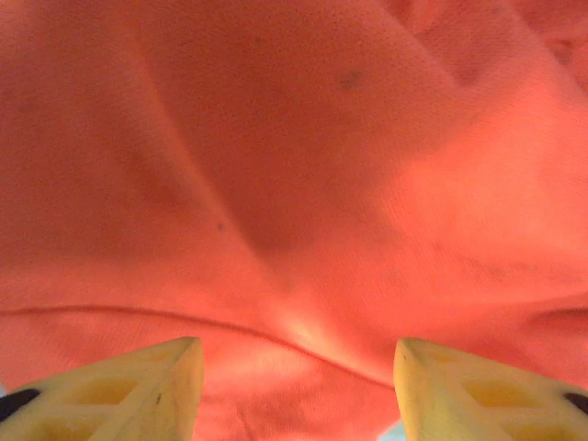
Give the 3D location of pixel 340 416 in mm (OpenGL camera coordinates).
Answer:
(22, -92, -168)

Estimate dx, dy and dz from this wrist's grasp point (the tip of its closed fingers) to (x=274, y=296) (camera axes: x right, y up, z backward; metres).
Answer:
(-0.009, 0.000, -0.046)

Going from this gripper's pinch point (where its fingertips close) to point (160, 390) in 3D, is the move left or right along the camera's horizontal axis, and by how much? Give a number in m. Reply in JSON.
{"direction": "left", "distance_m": 0.026}

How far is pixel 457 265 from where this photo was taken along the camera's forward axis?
15.2 centimetres

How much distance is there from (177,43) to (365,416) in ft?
0.570

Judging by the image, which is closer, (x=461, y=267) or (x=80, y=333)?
(x=80, y=333)

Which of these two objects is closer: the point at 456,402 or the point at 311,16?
the point at 456,402

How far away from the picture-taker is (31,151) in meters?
0.110

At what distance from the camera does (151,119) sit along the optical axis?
0.115 meters

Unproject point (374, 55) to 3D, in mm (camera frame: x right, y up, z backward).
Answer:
(27, 55, -120)

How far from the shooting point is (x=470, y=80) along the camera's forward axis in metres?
0.129

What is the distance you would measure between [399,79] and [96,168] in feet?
0.345

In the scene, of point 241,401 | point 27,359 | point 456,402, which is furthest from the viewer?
point 241,401

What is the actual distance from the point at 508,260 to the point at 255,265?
110 millimetres

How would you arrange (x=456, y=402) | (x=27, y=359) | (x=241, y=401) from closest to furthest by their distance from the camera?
(x=456, y=402)
(x=27, y=359)
(x=241, y=401)

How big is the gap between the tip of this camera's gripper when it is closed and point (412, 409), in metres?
0.032

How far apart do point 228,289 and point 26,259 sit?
68mm

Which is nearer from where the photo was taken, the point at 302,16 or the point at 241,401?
the point at 302,16

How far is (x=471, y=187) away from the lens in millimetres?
142

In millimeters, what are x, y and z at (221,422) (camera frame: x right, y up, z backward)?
(-32, -89, -158)

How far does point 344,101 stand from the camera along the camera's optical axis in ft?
0.410

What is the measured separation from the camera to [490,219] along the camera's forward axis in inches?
5.76

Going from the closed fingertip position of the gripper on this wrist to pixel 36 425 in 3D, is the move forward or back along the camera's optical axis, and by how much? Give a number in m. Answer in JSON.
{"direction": "back", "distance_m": 0.039}

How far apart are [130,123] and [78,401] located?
0.081 m

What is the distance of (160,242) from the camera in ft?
0.419

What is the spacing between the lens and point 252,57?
11.5cm

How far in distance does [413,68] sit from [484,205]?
6.2cm
